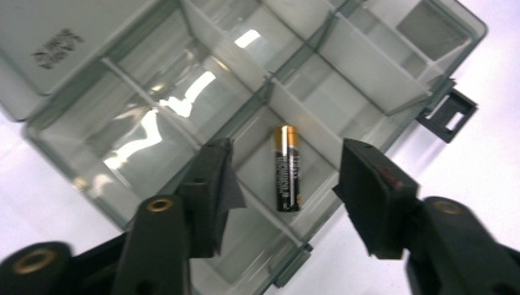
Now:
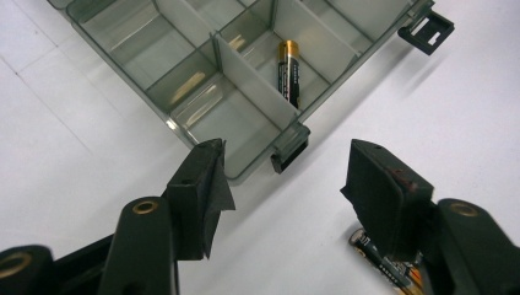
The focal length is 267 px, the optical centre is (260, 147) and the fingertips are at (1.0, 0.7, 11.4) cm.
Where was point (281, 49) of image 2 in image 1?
[277, 136]
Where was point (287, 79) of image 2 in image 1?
[286, 175]
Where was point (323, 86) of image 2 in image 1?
[326, 169]
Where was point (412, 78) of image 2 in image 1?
[425, 152]
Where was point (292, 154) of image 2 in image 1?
[289, 261]
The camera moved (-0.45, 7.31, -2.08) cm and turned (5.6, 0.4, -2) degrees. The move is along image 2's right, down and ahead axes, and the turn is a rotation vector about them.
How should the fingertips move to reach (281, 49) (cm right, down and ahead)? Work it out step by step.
In image 1: (277, 136)
Lens distortion: small
Corrected for the turn = (277, 136) rotated by (-5.6, -0.4, 2) degrees = (275, 163)
Parallax in y = 163 - 49 = 114 px
Pixels from centre = 163 - 147 = 16 px
Depth = (focal length * move down - pixels from centre * move ahead) / parallax = (267 * 7.31 - 16 * (-2.08)) / 114 = (1951.77 - (-33.28)) / 114 = 1985.05 / 114 = 17.4 cm
Right of the camera = (x - centre x) * depth / focal length = (281 - 260) * 17.4 / 267 = 1.4 cm
Down from the camera = (y - centre y) * depth / focal length = (49 - 147) * 17.4 / 267 = -6.4 cm
Offset = (right, down, depth) - fingertips = (1.4, -6.4, 17.4) - (1.0, 0.7, 11.4) = (0.4, -7.1, 6.0) cm
Between the fingers? no
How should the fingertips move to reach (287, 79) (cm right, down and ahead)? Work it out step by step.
In image 1: (286, 175)
Lens distortion: small
Corrected for the turn = (286, 175) rotated by (-5.6, -0.4, 2) degrees = (283, 203)
Parallax in y = 203 - 79 = 124 px
Pixels from centre = 203 - 147 = 56 px
Depth = (focal length * move down - pixels from centre * move ahead) / parallax = (267 * 7.31 - 56 * (-2.08)) / 124 = (1951.77 - (-116.48)) / 124 = 2068.25 / 124 = 16.7 cm
Right of the camera = (x - centre x) * depth / focal length = (287 - 260) * 16.7 / 267 = 1.7 cm
Down from the camera = (y - centre y) * depth / focal length = (79 - 147) * 16.7 / 267 = -4.3 cm
Offset = (right, down, depth) - fingertips = (1.7, -4.3, 16.7) - (1.0, 0.7, 11.4) = (0.7, -5.0, 5.3) cm
Between the fingers? no
